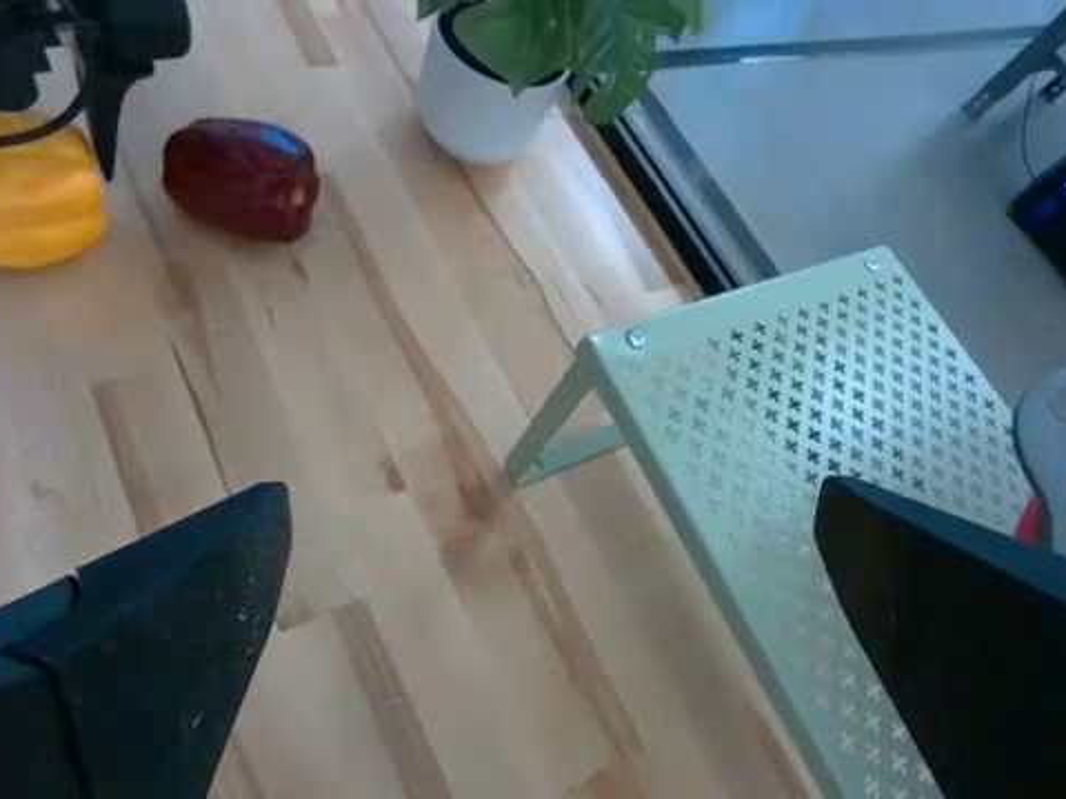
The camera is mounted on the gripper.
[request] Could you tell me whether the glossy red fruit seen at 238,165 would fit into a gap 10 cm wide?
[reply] yes
